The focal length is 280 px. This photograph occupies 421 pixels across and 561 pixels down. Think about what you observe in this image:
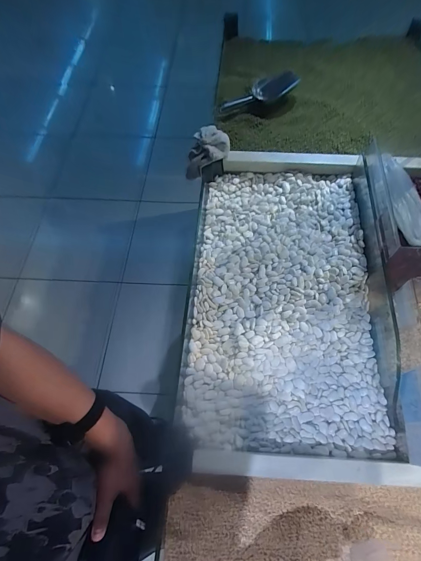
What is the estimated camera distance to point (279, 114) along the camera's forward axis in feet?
2.899

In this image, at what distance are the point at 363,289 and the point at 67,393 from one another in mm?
585

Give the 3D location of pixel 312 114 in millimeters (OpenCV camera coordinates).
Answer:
(309, -477, 865)

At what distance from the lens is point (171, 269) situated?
215.8 cm

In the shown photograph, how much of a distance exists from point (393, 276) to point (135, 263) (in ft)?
5.949

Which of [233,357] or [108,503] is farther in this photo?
[233,357]

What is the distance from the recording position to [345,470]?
0.395 meters

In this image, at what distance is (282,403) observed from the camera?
1.676 ft

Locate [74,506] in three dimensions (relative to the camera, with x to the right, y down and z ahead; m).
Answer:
(-0.166, 0.283, 0.330)

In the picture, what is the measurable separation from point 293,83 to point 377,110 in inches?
10.28

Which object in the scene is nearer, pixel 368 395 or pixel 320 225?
pixel 368 395

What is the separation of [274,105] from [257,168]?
0.272 meters

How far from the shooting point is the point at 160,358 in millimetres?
1751

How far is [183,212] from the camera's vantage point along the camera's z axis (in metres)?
1.806

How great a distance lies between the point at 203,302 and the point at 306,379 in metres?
0.272

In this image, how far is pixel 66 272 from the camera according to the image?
212.1 cm

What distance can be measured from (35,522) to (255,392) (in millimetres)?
376

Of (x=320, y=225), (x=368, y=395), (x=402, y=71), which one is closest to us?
(x=368, y=395)

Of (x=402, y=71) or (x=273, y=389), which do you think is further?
(x=402, y=71)

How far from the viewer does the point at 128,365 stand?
69.24 inches

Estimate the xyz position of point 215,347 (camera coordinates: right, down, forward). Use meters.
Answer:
(0.015, 0.150, 0.584)

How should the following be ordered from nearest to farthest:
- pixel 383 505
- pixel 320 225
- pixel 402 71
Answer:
pixel 383 505 < pixel 320 225 < pixel 402 71

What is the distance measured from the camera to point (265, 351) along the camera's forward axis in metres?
0.563
